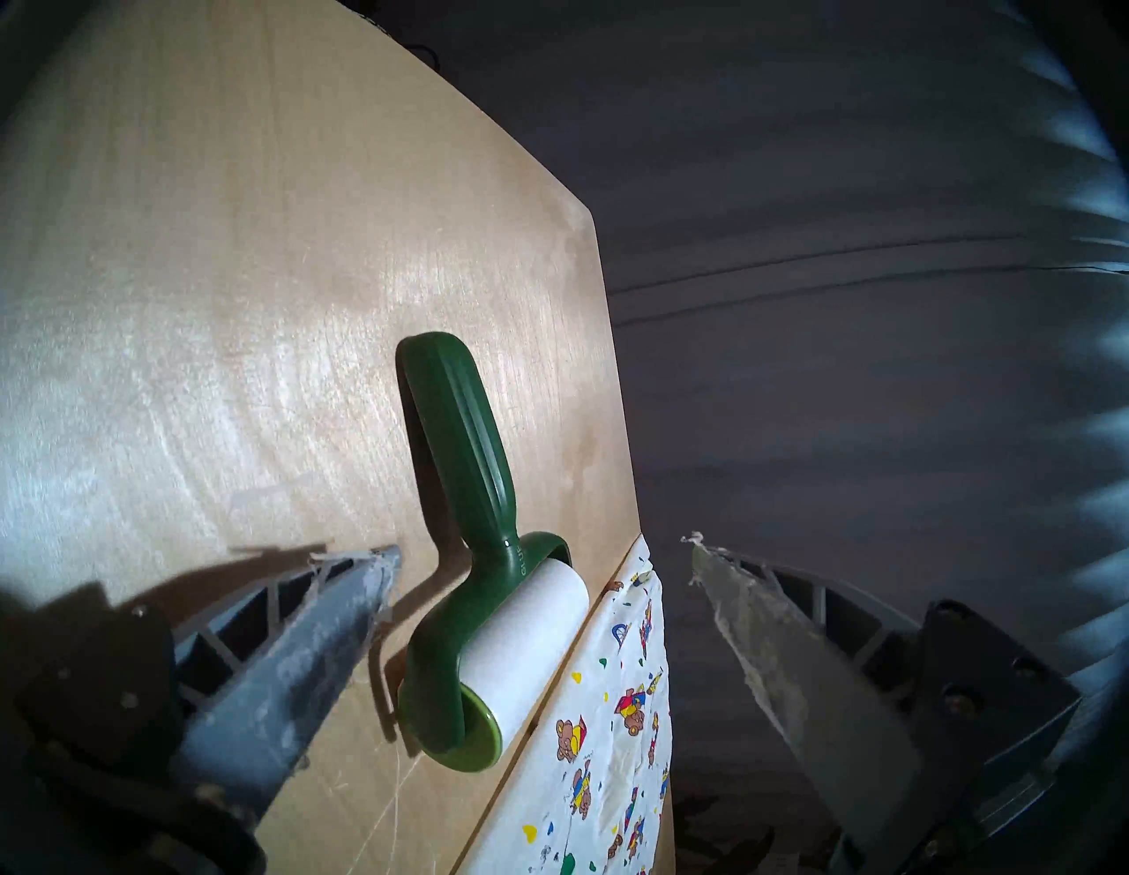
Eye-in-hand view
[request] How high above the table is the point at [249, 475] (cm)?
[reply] around 0.0 cm
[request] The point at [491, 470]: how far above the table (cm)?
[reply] around 3.2 cm
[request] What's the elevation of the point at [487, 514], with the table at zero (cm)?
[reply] around 2.9 cm
